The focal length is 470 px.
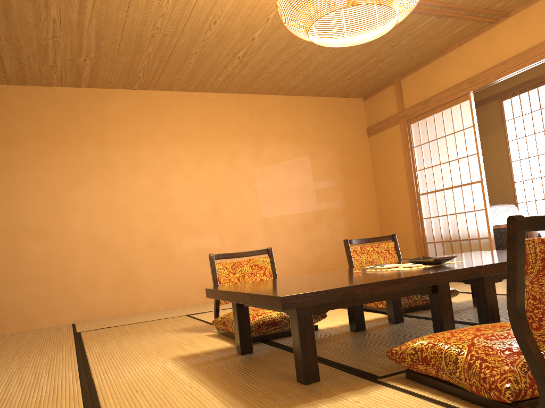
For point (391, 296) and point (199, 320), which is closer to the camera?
point (391, 296)

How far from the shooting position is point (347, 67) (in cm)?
537

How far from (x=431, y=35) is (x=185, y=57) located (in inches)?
97.9

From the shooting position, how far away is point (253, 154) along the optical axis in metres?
5.85

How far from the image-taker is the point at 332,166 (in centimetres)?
629

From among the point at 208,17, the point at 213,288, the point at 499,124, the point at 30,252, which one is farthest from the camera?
the point at 499,124

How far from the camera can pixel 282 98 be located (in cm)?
610

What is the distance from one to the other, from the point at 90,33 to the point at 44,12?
438 mm

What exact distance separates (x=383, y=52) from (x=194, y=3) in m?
2.28

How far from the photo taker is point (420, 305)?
10.7 ft

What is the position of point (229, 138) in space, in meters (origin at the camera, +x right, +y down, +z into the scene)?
(-0.53, -0.91, 5.74)

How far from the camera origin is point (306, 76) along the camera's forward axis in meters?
5.53

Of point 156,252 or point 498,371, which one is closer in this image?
point 498,371

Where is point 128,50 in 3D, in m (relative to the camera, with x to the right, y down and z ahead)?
(-1.33, -1.51, 4.36)

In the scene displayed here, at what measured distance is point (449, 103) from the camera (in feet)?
17.1

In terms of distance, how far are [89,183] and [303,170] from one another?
8.54 ft

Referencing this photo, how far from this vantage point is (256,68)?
5128mm

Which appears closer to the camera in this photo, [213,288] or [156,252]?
[213,288]

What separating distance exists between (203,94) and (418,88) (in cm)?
257

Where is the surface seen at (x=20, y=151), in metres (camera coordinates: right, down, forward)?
(-2.57, -0.64, 4.81)

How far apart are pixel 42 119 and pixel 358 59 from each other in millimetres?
3435

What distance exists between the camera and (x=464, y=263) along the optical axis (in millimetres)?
2295

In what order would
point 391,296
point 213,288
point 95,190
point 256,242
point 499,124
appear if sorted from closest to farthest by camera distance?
point 391,296, point 213,288, point 95,190, point 256,242, point 499,124
